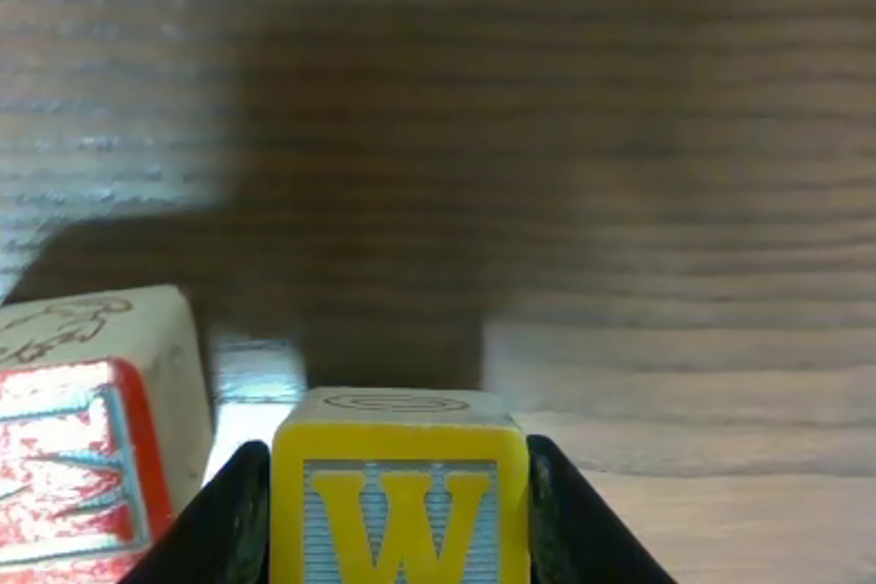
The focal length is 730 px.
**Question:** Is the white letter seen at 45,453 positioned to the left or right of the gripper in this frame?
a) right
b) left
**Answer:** b

